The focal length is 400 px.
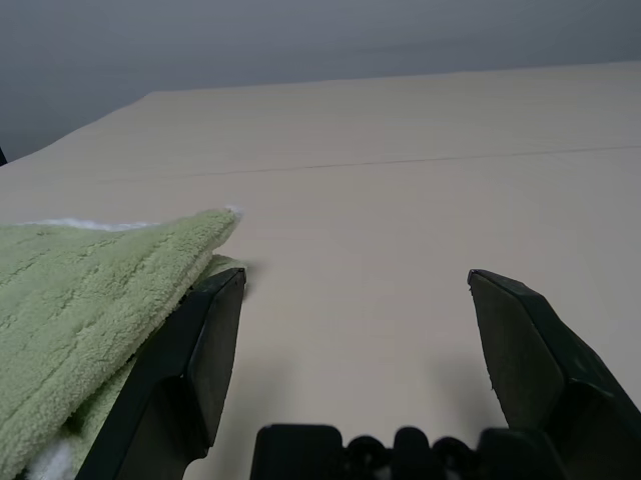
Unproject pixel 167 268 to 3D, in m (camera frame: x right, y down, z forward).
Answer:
(-0.064, 0.011, 0.165)

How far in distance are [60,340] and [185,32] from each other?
2.936ft

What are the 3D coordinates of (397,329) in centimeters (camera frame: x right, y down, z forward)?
(3.5, 3.9, 18.0)

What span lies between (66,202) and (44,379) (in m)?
0.27

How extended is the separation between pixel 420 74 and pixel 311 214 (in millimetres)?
732

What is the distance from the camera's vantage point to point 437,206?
297 mm

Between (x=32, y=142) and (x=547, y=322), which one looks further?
(x=32, y=142)

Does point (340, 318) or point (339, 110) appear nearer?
point (340, 318)

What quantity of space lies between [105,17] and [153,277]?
933 millimetres

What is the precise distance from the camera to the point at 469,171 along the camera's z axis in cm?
35.9

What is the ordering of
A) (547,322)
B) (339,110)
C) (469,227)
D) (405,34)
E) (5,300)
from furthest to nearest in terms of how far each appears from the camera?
1. (405,34)
2. (339,110)
3. (469,227)
4. (5,300)
5. (547,322)

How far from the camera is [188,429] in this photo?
0.260 feet

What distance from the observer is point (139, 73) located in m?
0.89

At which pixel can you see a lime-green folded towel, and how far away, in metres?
(91,290), 0.152 metres

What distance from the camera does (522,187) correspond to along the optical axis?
31.9cm

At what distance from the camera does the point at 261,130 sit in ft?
1.78

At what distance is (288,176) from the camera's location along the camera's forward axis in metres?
0.37

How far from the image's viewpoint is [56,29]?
33.74 inches
